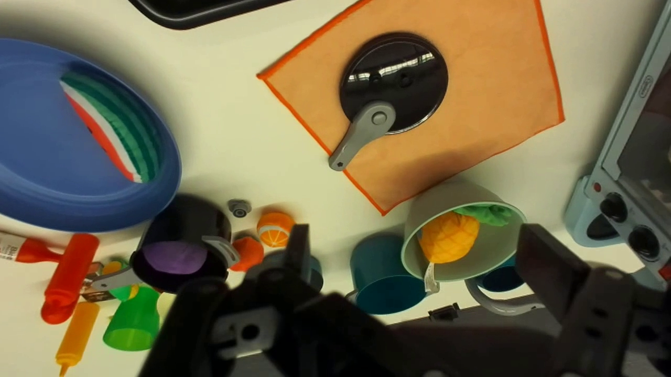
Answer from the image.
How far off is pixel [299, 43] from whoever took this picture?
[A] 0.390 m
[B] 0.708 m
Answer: A
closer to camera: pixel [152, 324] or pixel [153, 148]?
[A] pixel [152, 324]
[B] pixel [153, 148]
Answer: B
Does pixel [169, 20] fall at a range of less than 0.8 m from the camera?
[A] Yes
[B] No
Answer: A
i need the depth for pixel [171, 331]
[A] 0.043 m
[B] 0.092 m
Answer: B
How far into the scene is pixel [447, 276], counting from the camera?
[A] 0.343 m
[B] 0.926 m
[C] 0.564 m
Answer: C
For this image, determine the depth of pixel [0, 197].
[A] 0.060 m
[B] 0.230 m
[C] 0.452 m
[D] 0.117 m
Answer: C
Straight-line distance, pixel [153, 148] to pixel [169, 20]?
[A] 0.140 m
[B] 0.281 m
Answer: A
